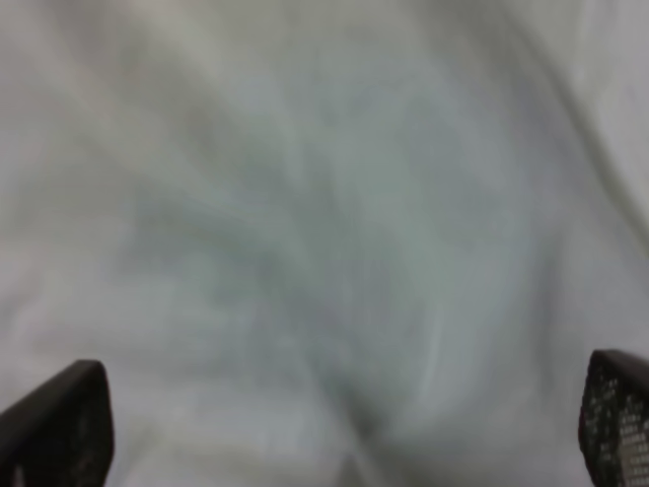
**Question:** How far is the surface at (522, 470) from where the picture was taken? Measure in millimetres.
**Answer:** 174

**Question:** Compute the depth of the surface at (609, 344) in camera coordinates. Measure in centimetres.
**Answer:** 17.1

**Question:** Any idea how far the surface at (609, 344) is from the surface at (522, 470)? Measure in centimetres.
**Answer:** 4.2

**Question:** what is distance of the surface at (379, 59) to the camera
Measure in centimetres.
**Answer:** 18.6

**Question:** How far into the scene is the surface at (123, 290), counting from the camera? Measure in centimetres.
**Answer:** 21.2

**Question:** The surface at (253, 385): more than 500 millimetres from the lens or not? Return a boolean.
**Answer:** False

